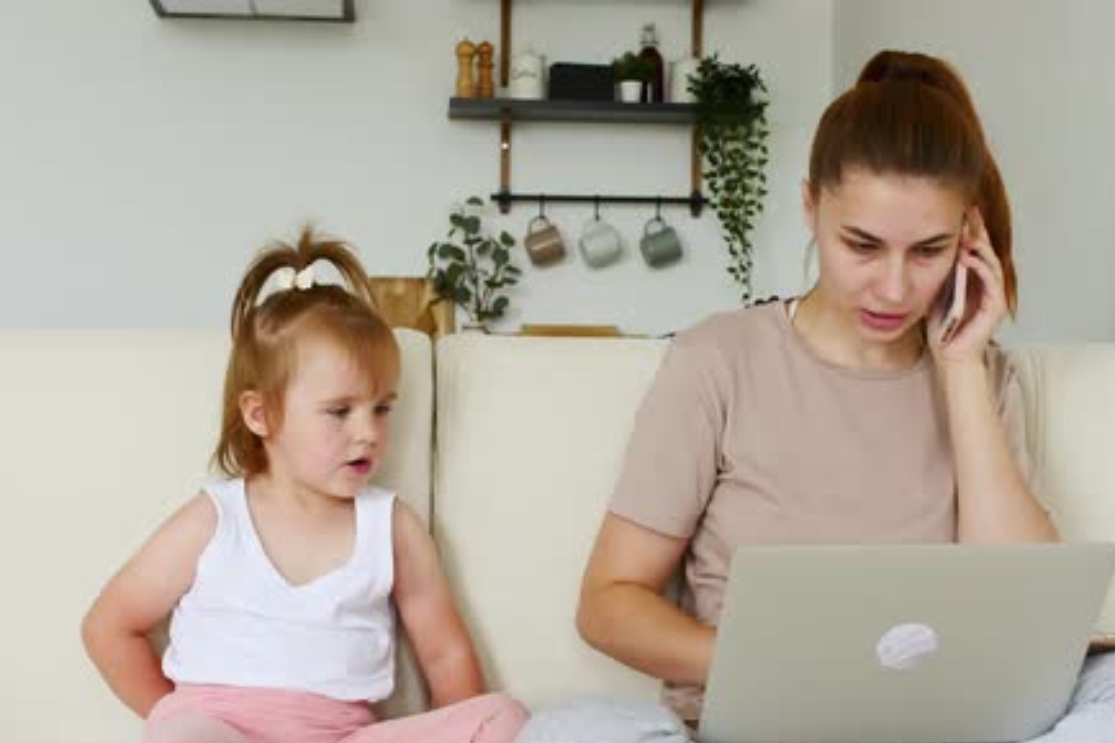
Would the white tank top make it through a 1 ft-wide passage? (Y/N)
Y
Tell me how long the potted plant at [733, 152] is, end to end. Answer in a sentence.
The length of the potted plant at [733, 152] is about 1.6 ft.
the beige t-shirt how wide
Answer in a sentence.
The beige t-shirt is approximately 1.3 ft in width.
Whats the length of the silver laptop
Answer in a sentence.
In the real world, the longest dimension of the silver laptop is about 1.0 ft.
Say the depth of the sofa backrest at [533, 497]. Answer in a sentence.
The distance between the lens and the sofa backrest at [533, 497] is 7.3 ft.
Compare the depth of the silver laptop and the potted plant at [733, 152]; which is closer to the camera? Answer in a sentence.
Between the silver laptop and the potted plant at [733, 152], the one that comes first in depth is the silver laptop.
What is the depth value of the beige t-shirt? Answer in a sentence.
The range from the camera to the beige t-shirt is 7.0 ft.
